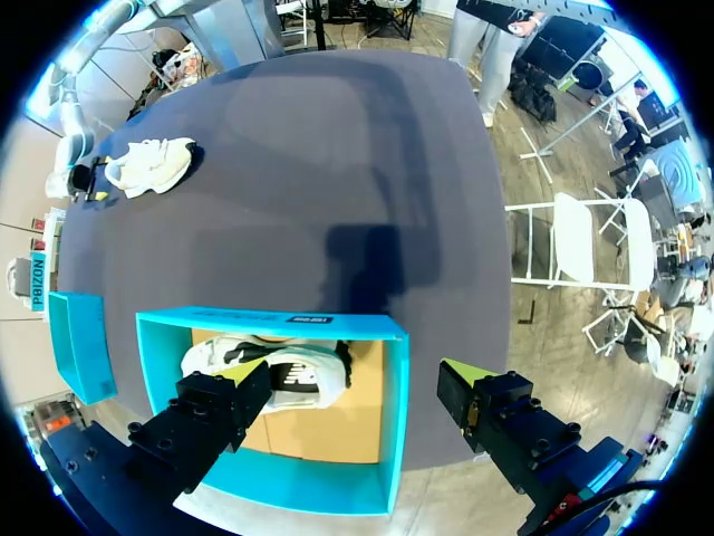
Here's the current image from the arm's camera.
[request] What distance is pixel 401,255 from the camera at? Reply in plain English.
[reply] About 0.370 m.
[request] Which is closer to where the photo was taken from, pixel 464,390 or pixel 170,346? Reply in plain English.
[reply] That would be pixel 464,390.
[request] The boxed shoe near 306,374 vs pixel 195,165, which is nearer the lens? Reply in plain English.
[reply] The boxed shoe near 306,374 is closest.
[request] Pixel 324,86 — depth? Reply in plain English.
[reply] I'd estimate 0.393 m.
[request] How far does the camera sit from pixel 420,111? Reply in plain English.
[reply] 0.387 m from the camera.
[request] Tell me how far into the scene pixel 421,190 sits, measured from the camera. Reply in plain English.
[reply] The depth is 0.376 m.
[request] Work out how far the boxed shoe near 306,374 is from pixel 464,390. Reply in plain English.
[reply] Somewhere around 0.274 m.
